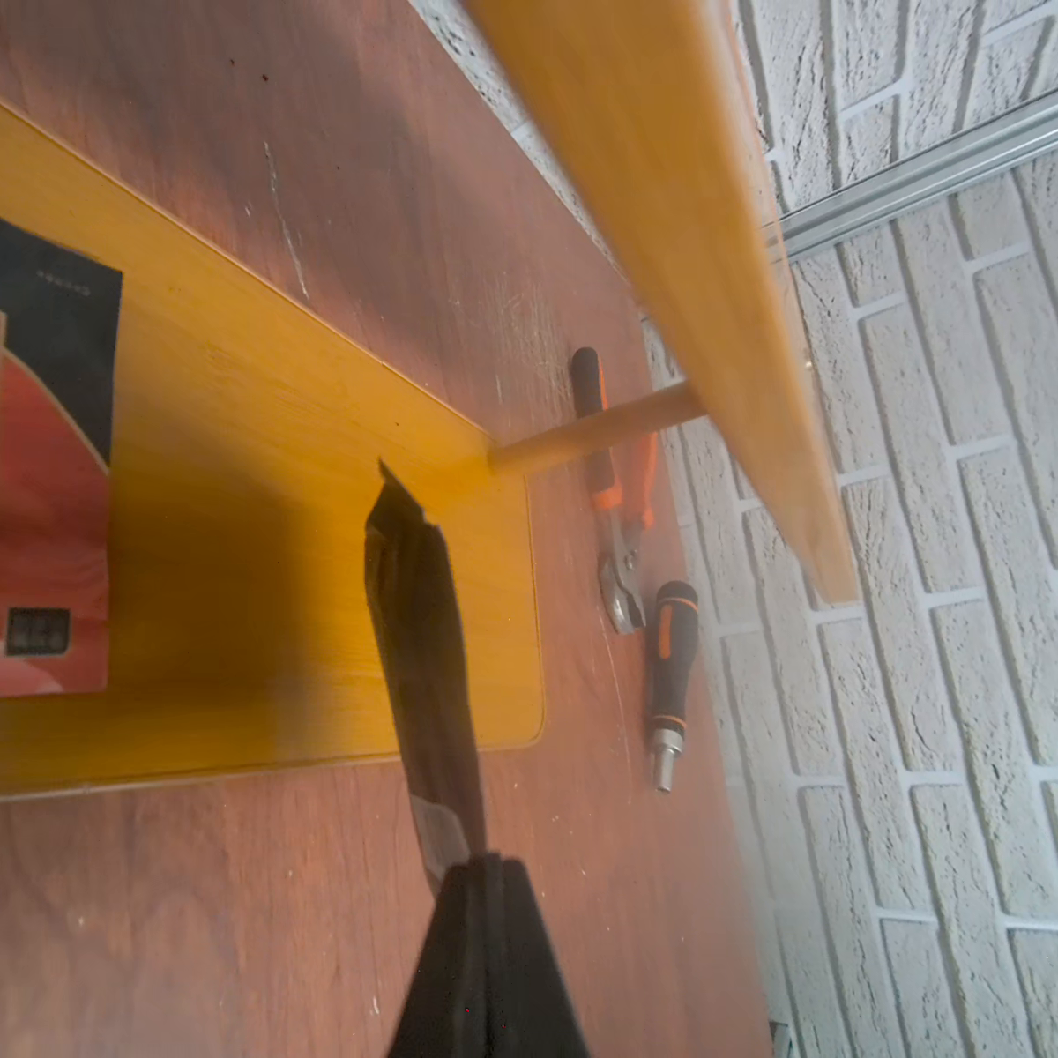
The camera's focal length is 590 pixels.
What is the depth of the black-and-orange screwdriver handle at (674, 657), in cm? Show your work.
True span ≈ 14.7 cm
Edge pixels: (662, 790), (681, 581)
Span in pixels = √((681 − 662)² + (790 − 581)²) = 210 px
Depth = focal length × true span ÷ span in pixels = 590 × 14.7 ÷ 210 = 41.3 cm
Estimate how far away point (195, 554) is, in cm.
15.0
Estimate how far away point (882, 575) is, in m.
0.56
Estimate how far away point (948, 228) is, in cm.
55.2
